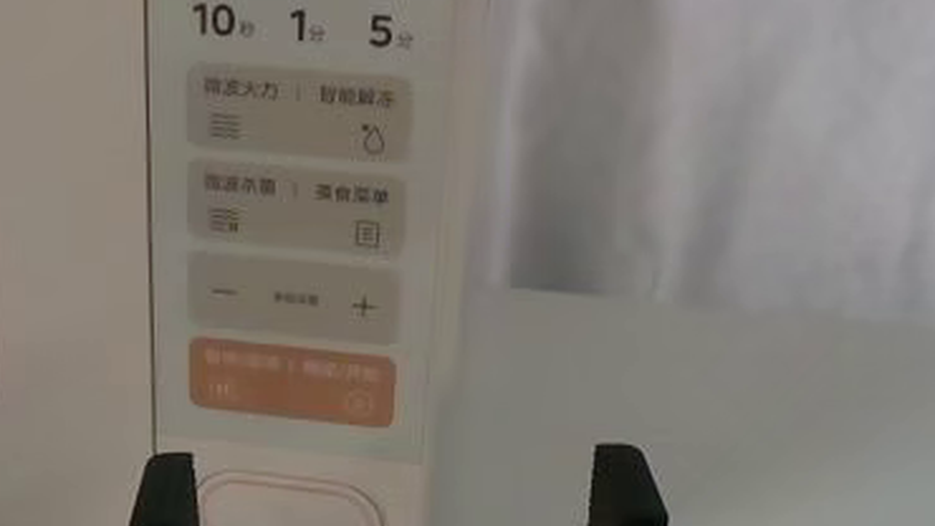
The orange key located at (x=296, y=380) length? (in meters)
0.058 meters

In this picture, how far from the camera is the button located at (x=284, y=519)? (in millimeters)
291 millimeters

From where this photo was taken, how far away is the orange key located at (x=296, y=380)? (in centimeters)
27.5 centimeters

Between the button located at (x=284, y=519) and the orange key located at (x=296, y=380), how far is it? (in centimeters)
4.7 centimeters

